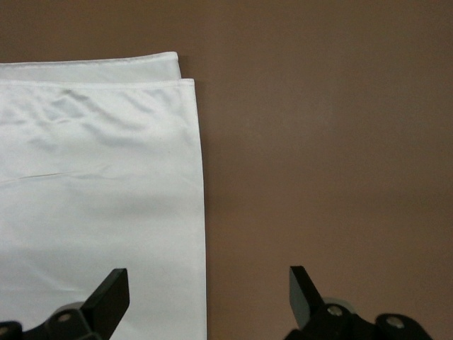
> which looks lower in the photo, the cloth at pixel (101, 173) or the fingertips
The fingertips.
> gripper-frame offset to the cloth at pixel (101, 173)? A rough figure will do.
Left 186 millimeters, up 25 millimeters, forward 272 millimeters.
